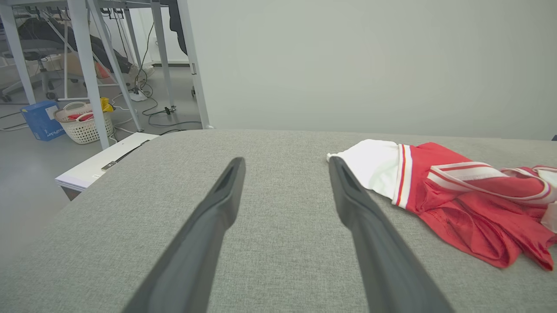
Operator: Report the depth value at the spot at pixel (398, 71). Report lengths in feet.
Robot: 1.9 ft
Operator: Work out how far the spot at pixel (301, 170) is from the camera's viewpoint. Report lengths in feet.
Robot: 1.1 ft
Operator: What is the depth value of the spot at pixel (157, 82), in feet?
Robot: 7.3 ft
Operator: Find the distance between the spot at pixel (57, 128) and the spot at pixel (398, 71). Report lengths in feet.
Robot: 5.8 ft
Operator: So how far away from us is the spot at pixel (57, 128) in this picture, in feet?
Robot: 4.0 ft
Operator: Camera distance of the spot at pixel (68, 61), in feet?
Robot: 5.9 ft
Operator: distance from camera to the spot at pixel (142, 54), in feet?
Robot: 8.0 ft
